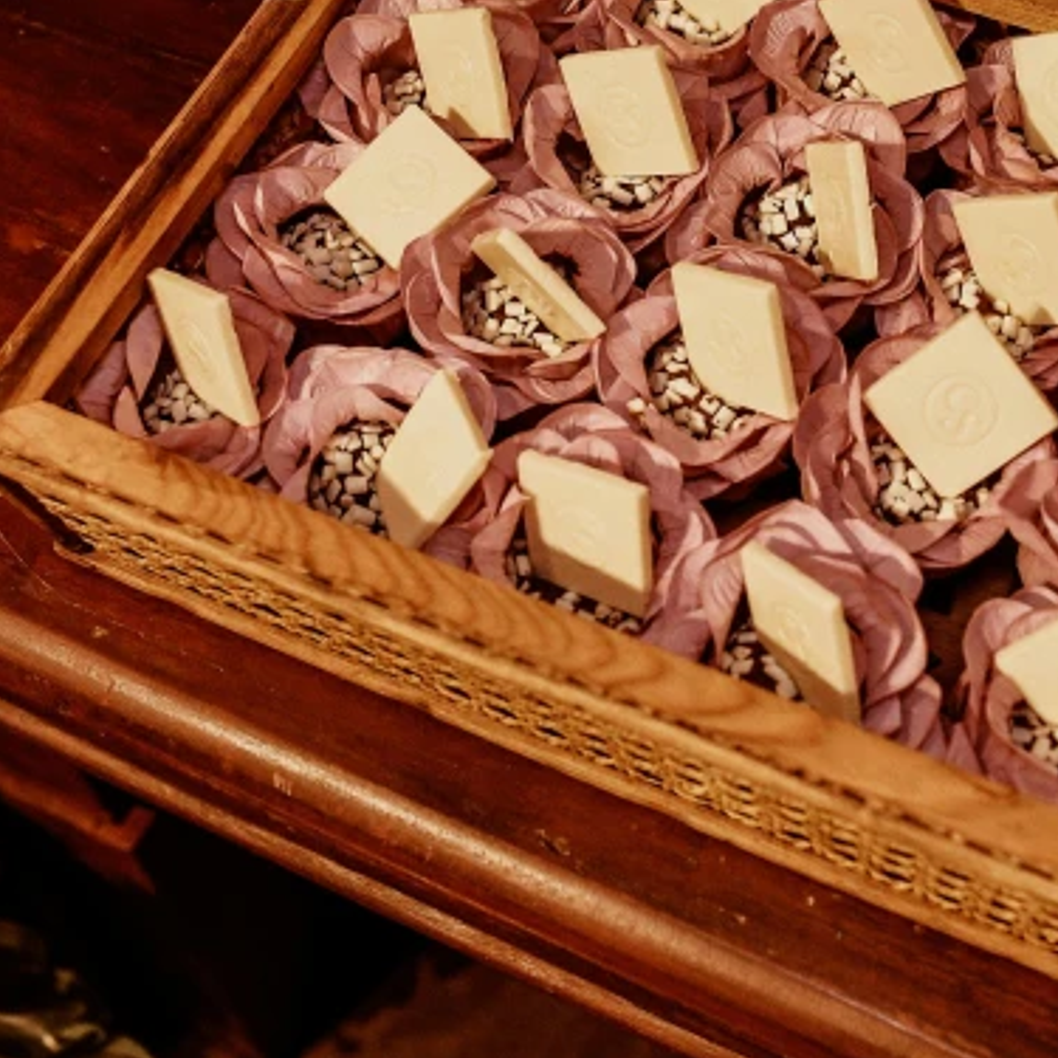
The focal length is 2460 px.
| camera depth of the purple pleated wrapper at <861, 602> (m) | 0.634 |
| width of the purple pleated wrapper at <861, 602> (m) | 0.076 |
